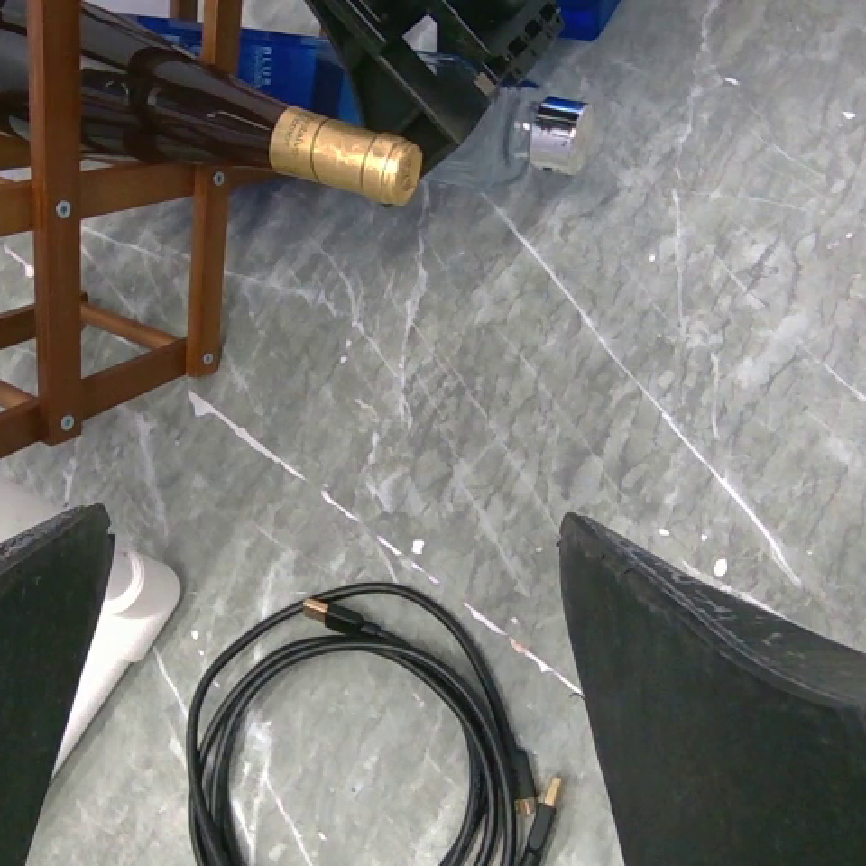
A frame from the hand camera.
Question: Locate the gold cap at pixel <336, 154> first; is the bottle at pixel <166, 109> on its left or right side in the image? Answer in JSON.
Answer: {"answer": "left"}

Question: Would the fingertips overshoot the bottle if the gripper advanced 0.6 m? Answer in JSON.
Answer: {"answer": true}

